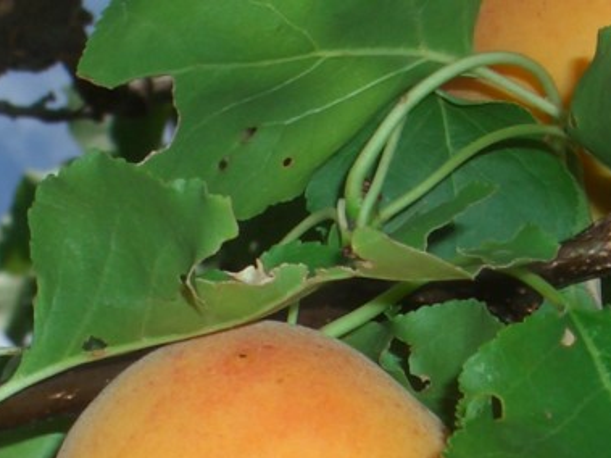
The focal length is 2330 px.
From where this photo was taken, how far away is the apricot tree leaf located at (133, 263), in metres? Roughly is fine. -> ~0.25 meters
